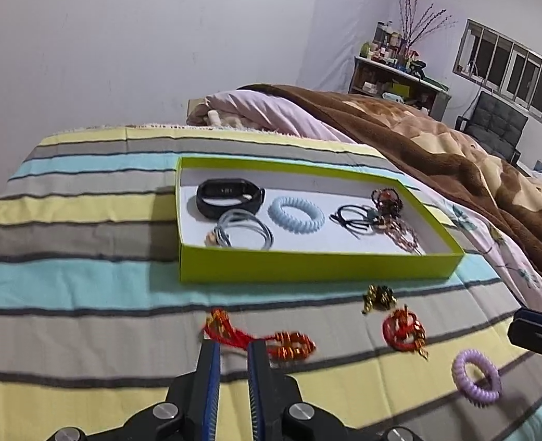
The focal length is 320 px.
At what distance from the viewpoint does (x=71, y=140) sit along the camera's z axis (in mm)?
390

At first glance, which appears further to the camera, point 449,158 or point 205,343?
point 449,158

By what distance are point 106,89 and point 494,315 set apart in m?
1.35

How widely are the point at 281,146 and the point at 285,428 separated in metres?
0.46

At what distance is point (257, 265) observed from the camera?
223 mm

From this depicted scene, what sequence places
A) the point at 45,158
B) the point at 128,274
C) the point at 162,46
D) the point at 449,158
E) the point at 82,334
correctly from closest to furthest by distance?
the point at 82,334 → the point at 128,274 → the point at 45,158 → the point at 449,158 → the point at 162,46

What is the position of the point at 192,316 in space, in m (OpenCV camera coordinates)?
(-0.051, 0.062, 0.198)

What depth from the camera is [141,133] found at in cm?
43.5

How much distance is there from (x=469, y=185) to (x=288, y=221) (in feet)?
2.19

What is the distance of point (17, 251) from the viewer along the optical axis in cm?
20.0

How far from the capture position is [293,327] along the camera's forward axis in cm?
21.0

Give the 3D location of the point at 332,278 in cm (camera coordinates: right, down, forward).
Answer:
(5.1, 4.6, 25.3)

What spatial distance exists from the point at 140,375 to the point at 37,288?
10.5 centimetres

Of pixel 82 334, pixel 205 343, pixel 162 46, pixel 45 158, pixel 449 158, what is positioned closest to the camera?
pixel 205 343

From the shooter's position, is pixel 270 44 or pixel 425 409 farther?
pixel 270 44

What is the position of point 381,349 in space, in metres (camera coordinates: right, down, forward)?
(0.082, 0.090, 0.208)

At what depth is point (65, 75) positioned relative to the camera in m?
0.93

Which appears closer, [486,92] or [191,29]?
[191,29]

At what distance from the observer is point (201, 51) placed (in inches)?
52.02

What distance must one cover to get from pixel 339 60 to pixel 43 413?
8.196 feet

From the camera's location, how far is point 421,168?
2.474 ft

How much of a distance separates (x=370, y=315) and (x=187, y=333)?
0.460 ft

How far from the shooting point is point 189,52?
1.28 metres
